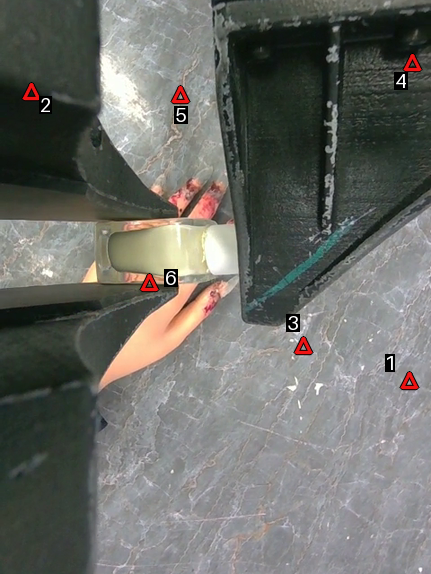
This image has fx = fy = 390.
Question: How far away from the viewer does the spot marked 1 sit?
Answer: 14.7 inches

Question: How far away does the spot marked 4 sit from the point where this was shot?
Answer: 3.0 inches

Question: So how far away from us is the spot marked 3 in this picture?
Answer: 13.5 inches

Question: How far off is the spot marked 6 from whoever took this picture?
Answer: 4.7 inches

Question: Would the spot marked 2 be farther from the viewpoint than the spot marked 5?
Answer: no

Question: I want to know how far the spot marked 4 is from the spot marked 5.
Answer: 9.5 inches

